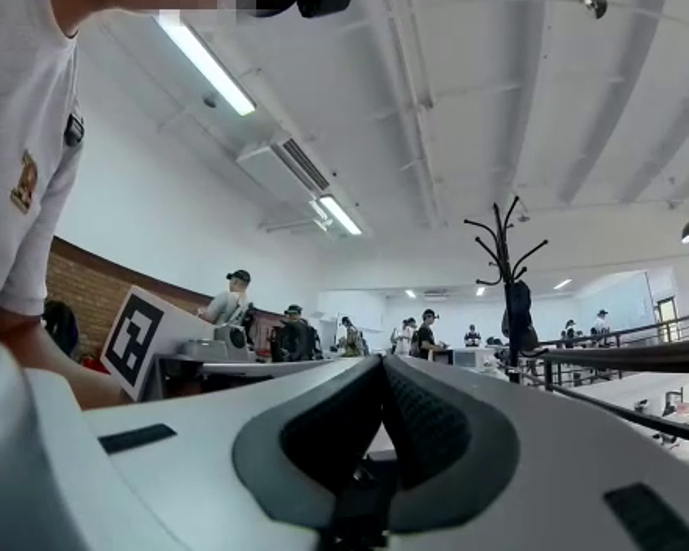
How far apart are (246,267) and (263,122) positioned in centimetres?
262.4

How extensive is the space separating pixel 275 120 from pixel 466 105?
258.6cm

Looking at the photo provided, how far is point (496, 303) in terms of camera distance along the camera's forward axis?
532.8 cm

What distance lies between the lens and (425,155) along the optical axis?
3027mm

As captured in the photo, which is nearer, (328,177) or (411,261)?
(328,177)

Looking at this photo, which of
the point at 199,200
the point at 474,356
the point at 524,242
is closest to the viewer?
the point at 474,356

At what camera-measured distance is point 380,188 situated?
168.12 inches

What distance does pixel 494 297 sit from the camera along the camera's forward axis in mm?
5342

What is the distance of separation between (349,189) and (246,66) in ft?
9.029

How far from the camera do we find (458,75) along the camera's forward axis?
2.034 m

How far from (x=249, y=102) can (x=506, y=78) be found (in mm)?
3095

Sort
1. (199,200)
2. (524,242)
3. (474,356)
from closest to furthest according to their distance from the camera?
(474,356)
(199,200)
(524,242)

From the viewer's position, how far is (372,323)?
19.849 ft

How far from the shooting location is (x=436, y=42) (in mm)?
1711

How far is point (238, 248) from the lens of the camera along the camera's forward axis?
425.2 cm

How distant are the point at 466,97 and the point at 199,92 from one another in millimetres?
3482

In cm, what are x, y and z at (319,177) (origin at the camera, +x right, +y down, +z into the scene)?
(-36.7, -132.9, 306.7)

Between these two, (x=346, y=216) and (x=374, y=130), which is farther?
(x=346, y=216)

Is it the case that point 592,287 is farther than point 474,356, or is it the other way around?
point 592,287

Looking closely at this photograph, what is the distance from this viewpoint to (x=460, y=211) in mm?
4847

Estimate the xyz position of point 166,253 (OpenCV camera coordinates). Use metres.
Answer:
(-2.637, -0.242, 3.162)

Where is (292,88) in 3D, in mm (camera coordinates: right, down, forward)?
(-733, -2315, 2436)

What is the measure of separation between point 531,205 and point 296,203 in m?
5.041
